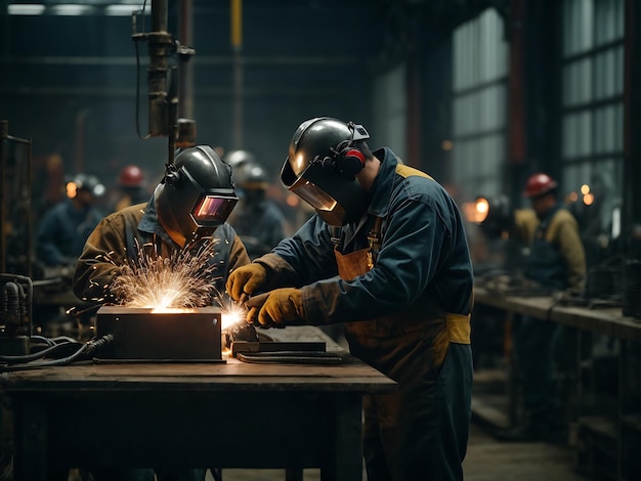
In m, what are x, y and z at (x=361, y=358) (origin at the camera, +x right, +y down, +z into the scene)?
(0.14, 0.41, 3.33)

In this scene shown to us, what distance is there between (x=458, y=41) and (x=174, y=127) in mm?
9415

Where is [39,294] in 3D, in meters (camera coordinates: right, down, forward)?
(-1.78, 0.34, 6.13)

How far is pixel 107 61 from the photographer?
1745cm

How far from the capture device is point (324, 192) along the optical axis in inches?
127

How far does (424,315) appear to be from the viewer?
125 inches

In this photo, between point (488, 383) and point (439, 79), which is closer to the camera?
point (488, 383)

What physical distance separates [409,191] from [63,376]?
123cm

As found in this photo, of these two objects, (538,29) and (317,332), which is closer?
(317,332)

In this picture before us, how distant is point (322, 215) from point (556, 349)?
4097 millimetres

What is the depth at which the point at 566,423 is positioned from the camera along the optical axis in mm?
6594

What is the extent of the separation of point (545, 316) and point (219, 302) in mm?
2878

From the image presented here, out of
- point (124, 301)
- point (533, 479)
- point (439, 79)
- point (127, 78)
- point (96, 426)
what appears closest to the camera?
point (96, 426)

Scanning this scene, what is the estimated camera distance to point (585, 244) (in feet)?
26.8

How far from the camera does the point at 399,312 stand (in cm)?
318

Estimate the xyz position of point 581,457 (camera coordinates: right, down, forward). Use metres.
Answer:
(1.50, 1.25, 5.58)

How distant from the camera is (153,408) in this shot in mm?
2770

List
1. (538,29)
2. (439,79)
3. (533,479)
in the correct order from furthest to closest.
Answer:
(439,79)
(538,29)
(533,479)

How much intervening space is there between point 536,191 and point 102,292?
466cm

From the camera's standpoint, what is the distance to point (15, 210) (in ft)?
26.0

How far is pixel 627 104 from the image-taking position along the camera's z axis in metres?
8.09

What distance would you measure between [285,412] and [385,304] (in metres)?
0.47

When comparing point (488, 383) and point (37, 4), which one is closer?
point (488, 383)
